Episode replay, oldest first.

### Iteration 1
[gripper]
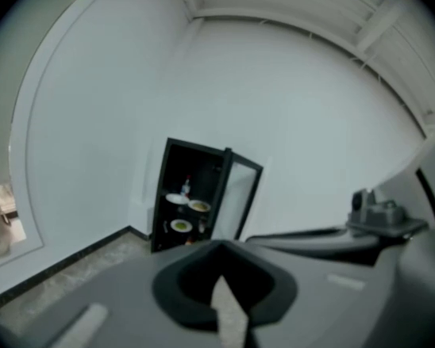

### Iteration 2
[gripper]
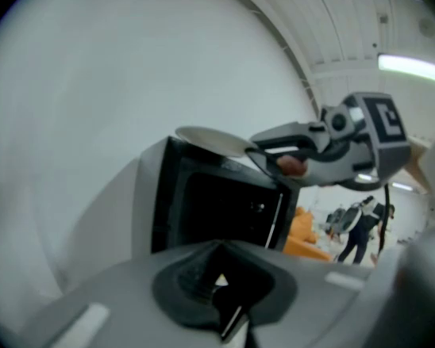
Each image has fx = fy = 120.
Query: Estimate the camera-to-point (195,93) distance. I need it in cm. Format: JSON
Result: {"answer_cm": 47.0}
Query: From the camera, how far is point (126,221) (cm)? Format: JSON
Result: {"answer_cm": 36.2}
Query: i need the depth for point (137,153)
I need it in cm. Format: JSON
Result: {"answer_cm": 37.4}
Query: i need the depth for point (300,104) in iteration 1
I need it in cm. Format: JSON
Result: {"answer_cm": 82.3}
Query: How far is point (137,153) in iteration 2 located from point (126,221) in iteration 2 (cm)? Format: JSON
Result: {"answer_cm": 25.1}
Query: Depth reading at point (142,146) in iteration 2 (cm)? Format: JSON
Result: {"answer_cm": 37.9}
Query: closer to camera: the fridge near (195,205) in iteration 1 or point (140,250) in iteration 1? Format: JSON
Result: {"answer": "fridge near (195,205) in iteration 1"}
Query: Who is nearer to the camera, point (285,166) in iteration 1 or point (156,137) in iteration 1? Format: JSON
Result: {"answer": "point (285,166) in iteration 1"}
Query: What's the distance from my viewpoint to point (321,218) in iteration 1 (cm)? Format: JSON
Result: {"answer_cm": 82.0}
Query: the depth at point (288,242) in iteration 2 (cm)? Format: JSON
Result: {"answer_cm": 104.5}
